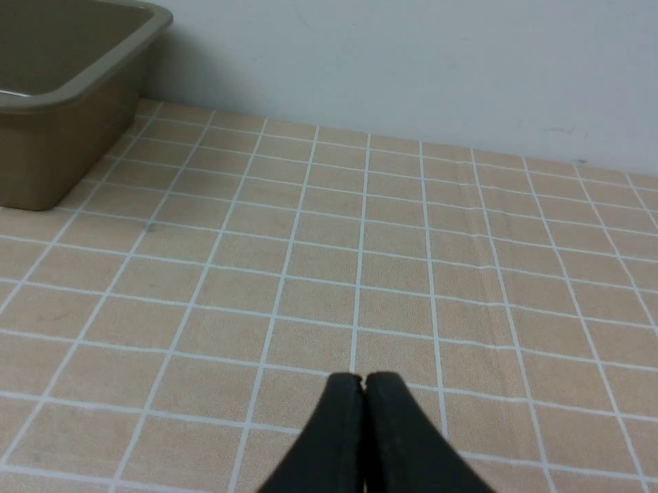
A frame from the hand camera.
Taking depth into account, the point at (559,321) and the point at (120,168) are 13.2 inches apart.
Going straight from the point at (304,274) to the point at (646,450) covers 8.5 inches.
The camera sees the point at (559,321) at a depth of 15.3 inches.
The point at (144,342) has a depth from the camera of 13.1 inches.
Seen from the camera, the point at (120,168) lies at a depth of 18.9 inches.
Between the point at (434,217) and the point at (304,274), the more distant from the lens is the point at (434,217).
